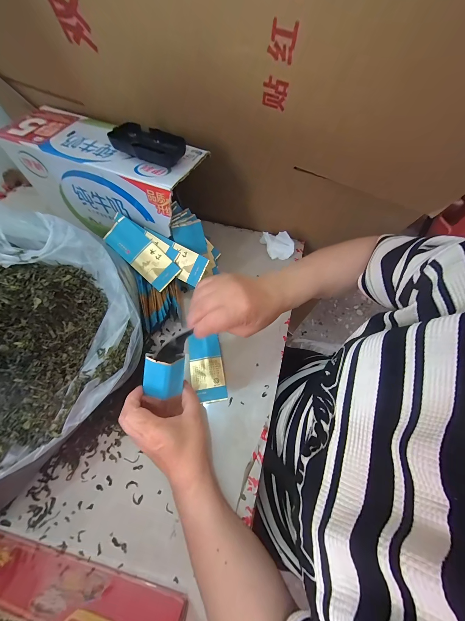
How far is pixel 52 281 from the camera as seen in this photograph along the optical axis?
30.2cm

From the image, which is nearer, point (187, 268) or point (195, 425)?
point (195, 425)

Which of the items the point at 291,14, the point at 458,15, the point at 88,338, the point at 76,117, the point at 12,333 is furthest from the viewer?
the point at 76,117

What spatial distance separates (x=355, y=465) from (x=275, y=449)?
0.149 meters

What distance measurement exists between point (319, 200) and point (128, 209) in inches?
17.62

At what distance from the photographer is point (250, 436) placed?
342 millimetres

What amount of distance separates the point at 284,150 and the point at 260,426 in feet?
1.652

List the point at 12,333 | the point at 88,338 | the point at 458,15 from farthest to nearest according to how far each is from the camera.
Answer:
the point at 88,338 > the point at 12,333 > the point at 458,15

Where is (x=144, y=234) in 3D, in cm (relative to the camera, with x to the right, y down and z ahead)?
(-15.4, -13.3, 40.5)

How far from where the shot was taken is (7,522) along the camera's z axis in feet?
0.959

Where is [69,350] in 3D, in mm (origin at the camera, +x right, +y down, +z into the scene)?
(-230, 57, 327)

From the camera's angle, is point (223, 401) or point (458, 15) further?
point (223, 401)

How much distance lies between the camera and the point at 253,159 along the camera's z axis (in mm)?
500

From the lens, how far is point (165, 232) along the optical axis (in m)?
0.402

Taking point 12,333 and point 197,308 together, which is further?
point 12,333

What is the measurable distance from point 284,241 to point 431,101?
309 millimetres

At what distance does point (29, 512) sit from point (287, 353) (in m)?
0.479

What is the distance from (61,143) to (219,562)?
23.59 inches

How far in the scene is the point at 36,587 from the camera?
0.868 feet

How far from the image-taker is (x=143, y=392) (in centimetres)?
29.8

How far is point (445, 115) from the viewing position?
225mm

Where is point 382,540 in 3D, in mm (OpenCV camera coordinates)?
(106, 162, 164)

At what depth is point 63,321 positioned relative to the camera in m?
0.322
